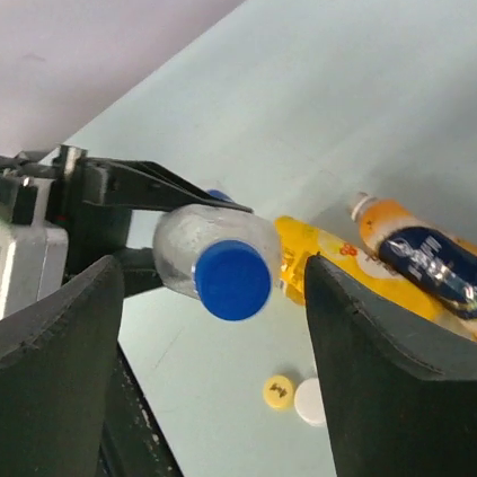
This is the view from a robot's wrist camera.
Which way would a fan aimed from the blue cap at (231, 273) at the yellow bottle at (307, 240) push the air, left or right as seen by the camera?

Right.

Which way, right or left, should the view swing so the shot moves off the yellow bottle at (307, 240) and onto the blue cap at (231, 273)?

Left.

